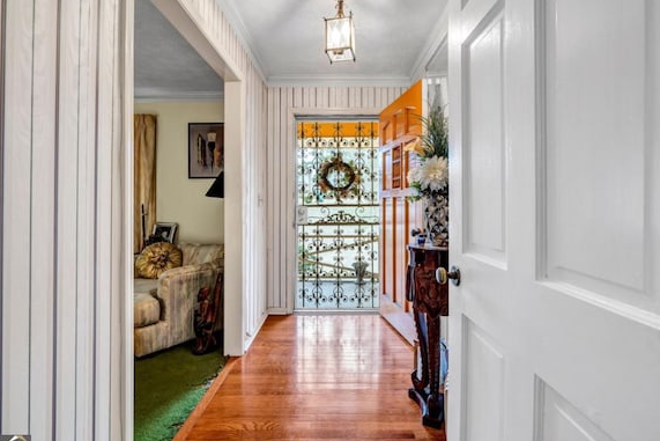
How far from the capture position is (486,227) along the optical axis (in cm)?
96

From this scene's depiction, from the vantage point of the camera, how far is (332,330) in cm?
348

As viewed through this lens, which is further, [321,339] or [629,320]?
[321,339]

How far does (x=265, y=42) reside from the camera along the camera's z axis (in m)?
3.09

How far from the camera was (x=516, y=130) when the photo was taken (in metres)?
0.76

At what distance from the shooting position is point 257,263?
3.47 meters

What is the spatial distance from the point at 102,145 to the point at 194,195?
3.26 metres

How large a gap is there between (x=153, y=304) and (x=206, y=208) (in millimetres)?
1616

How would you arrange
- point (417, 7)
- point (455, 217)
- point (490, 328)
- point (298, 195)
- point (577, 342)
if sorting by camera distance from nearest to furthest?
1. point (577, 342)
2. point (490, 328)
3. point (455, 217)
4. point (417, 7)
5. point (298, 195)

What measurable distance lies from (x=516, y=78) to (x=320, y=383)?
2.19 metres

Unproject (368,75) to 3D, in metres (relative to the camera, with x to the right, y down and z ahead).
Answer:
(0.41, -1.56, 3.82)

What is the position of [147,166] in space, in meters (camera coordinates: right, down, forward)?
(-2.17, -0.65, 4.21)

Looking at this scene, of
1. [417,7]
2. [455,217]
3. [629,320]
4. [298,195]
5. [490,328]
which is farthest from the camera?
[298,195]

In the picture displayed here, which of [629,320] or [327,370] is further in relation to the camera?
[327,370]

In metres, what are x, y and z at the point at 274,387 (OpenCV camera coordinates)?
(-0.36, 1.08, 2.35)

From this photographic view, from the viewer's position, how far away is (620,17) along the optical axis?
0.51m

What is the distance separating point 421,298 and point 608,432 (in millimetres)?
1429

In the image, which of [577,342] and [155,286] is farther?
[155,286]

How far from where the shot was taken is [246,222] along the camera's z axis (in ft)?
9.94

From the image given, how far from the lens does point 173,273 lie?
3051 millimetres

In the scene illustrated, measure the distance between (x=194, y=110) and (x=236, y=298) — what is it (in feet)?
8.56

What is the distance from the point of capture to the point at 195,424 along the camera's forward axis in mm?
1940

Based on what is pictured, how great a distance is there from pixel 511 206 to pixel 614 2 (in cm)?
39
